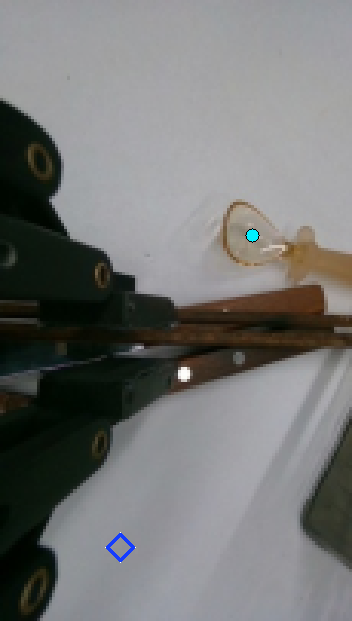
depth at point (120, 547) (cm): 11.9
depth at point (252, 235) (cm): 15.4
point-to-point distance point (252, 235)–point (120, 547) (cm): 14.2
